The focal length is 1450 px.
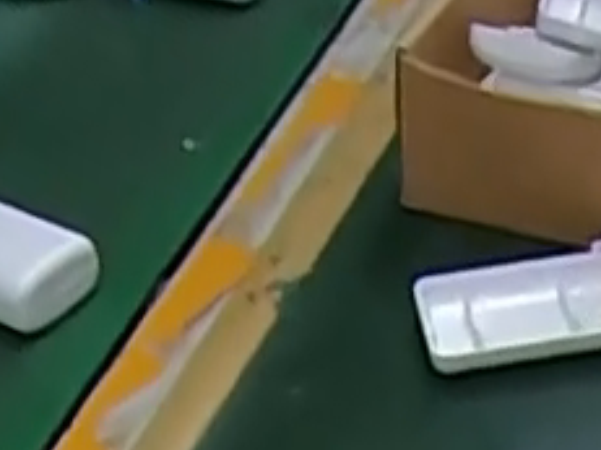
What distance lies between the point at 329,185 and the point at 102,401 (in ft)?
0.493

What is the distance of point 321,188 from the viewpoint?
1.954 ft

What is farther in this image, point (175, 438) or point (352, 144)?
point (352, 144)

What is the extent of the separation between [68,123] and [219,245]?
0.407 metres

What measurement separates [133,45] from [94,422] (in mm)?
418

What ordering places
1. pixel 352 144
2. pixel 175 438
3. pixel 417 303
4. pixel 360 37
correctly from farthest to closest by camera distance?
pixel 360 37, pixel 352 144, pixel 417 303, pixel 175 438

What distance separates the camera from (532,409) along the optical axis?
474 mm

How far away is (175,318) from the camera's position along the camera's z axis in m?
0.537

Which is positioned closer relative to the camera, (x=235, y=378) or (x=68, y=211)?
(x=235, y=378)

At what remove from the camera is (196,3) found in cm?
81.2

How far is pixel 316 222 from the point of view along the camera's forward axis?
579 mm

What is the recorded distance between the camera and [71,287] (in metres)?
0.551

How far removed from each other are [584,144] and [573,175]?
0.057 ft

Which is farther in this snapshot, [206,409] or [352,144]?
[352,144]

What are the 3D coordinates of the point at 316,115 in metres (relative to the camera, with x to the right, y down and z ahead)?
(0.007, -0.048, 0.640)

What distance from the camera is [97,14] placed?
85.5cm

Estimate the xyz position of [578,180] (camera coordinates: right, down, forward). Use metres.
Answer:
(0.101, -0.016, 0.524)

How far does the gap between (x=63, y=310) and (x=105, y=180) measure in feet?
1.467

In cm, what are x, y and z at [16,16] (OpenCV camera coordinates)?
(-17.2, -12.6, 89.5)

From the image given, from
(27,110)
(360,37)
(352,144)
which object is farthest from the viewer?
(27,110)

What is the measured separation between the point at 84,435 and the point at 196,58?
0.407 metres

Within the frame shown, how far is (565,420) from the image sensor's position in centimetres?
47.0

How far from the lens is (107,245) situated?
104.1cm
